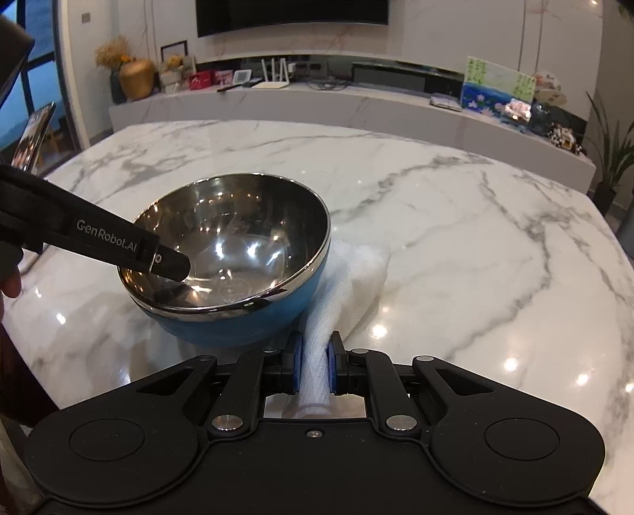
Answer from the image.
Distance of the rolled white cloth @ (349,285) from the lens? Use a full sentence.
The picture puts the rolled white cloth @ (349,285) at a depth of 15.0 centimeters.

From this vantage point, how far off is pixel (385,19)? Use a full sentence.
From the lens, pixel (385,19) is about 103.7 centimeters away.

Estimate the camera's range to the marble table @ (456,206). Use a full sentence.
Looking through the camera, the marble table @ (456,206) is about 31.2 centimeters away.

